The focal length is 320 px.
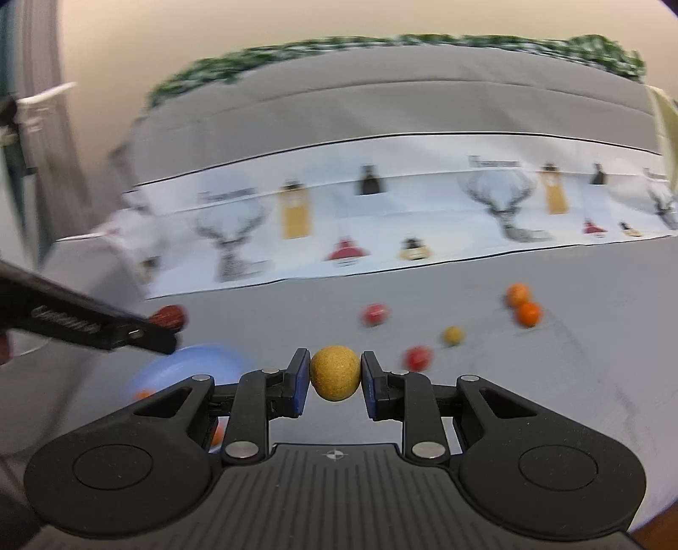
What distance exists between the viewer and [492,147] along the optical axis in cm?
60.2

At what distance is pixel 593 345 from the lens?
1.079 ft

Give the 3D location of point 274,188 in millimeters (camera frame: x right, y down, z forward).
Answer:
(-138, -210, 670)

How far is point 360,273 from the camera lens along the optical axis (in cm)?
59.0

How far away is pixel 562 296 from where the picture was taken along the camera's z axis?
0.428m

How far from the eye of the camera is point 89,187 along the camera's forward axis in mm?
890

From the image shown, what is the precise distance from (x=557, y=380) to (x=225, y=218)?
0.701m

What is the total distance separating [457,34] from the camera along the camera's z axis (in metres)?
0.617

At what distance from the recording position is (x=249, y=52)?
644mm

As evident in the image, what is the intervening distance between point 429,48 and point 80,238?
0.890 meters

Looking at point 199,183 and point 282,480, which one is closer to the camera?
point 282,480

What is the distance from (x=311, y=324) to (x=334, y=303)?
6.0 centimetres

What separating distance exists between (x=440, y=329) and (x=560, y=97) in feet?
2.203

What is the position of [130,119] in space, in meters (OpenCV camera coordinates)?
(-0.670, -0.535, 0.766)

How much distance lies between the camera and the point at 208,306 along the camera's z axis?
1.860 ft

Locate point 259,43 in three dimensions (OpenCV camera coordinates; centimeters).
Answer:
(-21.0, -65.6, 66.1)

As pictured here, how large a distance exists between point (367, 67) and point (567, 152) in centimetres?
51.9

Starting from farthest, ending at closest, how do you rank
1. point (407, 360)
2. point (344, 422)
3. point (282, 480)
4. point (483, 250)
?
1. point (483, 250)
2. point (407, 360)
3. point (344, 422)
4. point (282, 480)

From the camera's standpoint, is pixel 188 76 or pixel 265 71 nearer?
pixel 265 71

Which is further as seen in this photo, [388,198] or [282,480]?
[388,198]

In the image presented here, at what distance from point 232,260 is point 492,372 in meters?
0.551

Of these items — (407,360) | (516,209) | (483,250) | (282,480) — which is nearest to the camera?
(282,480)

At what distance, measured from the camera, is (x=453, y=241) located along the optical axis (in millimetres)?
613
